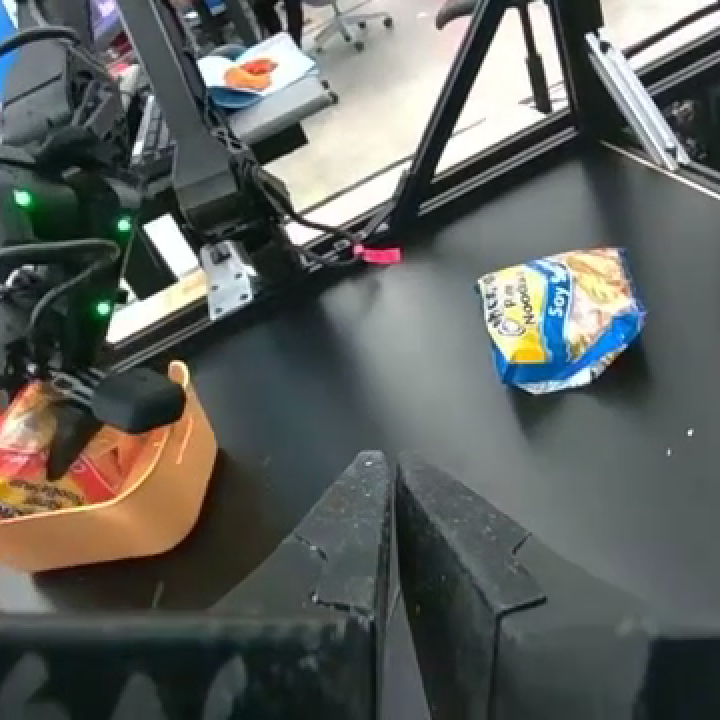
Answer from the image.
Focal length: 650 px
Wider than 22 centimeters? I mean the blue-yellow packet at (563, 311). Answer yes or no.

no

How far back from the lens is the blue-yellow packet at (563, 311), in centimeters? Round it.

44 centimeters

